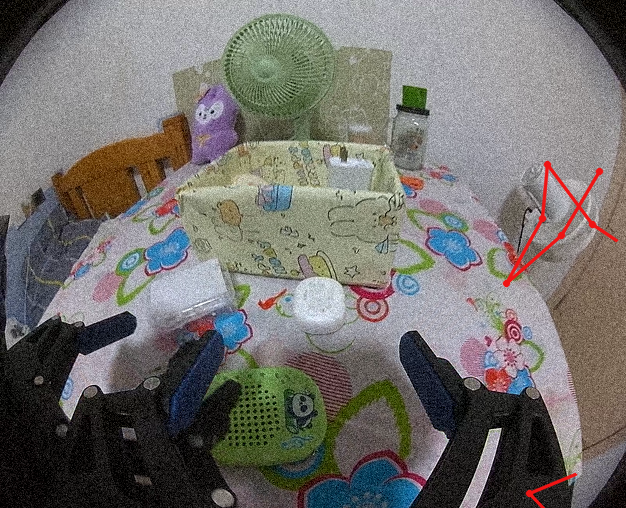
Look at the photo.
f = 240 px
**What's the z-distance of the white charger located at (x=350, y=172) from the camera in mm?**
approximately 232 millimeters

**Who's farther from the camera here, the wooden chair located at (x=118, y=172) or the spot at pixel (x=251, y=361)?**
the wooden chair located at (x=118, y=172)

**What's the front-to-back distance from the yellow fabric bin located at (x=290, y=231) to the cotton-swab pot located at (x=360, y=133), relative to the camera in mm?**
approximately 285 millimeters

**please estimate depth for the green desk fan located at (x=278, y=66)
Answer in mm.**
approximately 286 millimeters

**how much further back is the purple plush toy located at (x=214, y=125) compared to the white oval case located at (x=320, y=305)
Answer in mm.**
approximately 282 millimeters

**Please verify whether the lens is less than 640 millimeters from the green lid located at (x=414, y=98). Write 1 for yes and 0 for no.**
1

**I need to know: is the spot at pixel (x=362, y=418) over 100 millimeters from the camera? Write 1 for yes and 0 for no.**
1

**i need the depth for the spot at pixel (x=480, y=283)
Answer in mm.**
approximately 223 millimeters

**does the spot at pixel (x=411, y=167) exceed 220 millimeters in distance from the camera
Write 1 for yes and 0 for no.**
1

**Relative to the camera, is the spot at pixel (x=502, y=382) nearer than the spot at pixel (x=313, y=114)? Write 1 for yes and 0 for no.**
1

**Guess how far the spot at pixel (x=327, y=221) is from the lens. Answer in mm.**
approximately 177 millimeters

